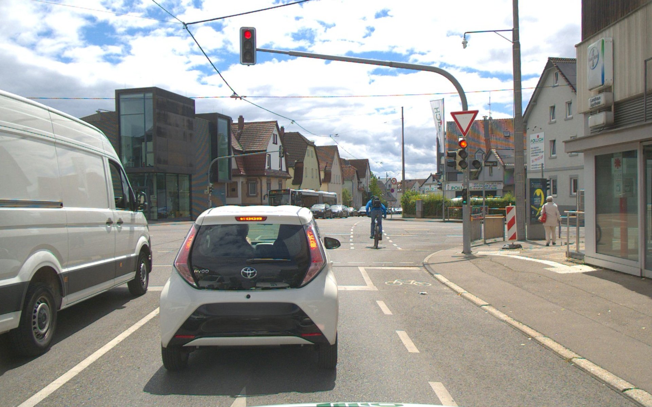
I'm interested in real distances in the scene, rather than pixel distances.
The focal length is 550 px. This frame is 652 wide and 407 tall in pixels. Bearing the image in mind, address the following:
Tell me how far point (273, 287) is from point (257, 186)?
58.1 meters

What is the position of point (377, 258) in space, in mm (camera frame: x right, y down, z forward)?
(1302, 1558, 15426)

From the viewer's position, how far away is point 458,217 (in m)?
44.7

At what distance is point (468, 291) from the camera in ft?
31.2

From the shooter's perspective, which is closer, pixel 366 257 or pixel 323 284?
pixel 323 284

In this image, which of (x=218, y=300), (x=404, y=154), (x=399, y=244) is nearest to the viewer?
(x=218, y=300)

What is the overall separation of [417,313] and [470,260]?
654 centimetres

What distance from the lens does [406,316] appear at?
7472 mm

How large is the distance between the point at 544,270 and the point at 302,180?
64.5m

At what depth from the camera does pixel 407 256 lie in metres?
15.9

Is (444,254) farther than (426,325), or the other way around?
(444,254)

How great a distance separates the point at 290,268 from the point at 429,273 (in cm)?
781

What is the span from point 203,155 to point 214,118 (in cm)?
424

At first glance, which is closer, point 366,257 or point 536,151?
point 366,257

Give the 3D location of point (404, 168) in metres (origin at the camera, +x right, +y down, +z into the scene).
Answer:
(7.70, -3.20, 57.86)

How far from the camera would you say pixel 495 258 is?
44.7 ft

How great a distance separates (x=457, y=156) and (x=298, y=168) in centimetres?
2332

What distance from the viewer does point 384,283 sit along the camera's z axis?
34.3 feet

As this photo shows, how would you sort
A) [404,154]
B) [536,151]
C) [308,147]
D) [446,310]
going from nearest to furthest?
[446,310] → [536,151] → [404,154] → [308,147]

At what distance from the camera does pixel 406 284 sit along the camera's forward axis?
10597 mm

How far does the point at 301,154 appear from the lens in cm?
7645

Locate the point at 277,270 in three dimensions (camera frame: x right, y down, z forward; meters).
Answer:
(-0.46, 0.58, 4.77)

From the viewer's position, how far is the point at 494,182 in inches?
2149
